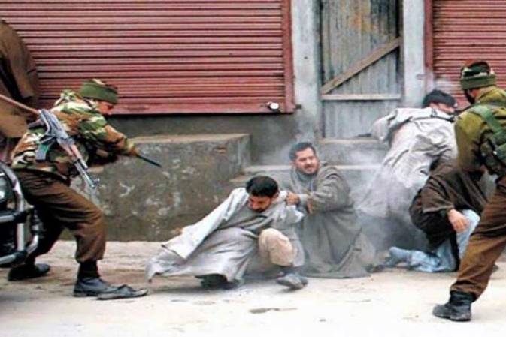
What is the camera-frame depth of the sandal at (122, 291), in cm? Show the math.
Edge pixels: (96, 296), (148, 292)
Actual size parallel to the image plane: about 35.4 cm
Size in pixels = sqrt((148 - 96)^2 + (296 - 292)^2) = 52 px
Focal length: about 1020 px
Depth = focal length * actual size / size in pixels = 1020 * 35.4 / 52 = 694.4 cm
